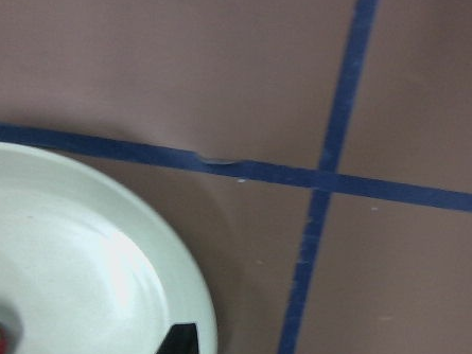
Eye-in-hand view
Input: right shift needed to reach the plate at <84, 273>? (Y/N)
Output: N
Input: If the hand keeps moving straight where it points, how far until the fingertips are level with the plate at <84, 273> (inches)?
Output: 3.5 inches
